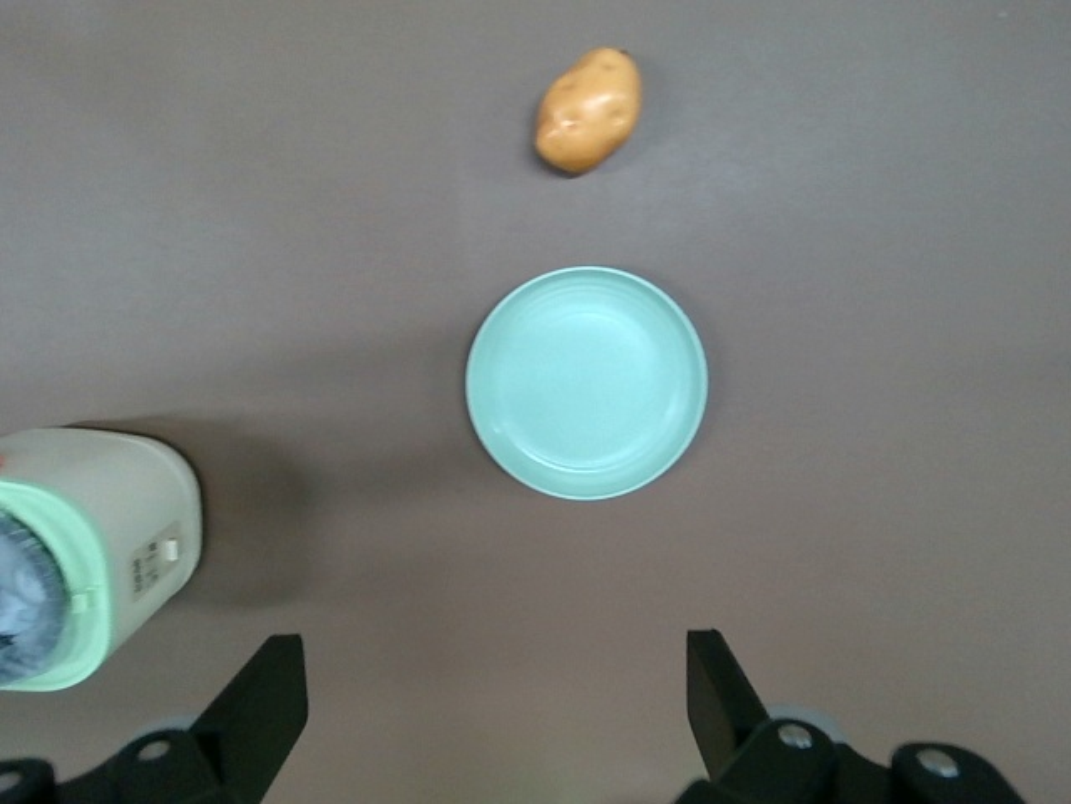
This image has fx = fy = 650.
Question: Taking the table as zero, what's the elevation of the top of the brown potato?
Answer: ~5 cm

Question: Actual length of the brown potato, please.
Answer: ~9 cm

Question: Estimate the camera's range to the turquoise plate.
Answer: ~55 cm

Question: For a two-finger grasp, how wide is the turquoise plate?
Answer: ~20 cm

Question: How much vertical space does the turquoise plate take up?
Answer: ~2 cm

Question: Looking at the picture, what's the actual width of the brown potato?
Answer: ~6 cm

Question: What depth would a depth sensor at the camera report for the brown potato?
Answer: ~46 cm

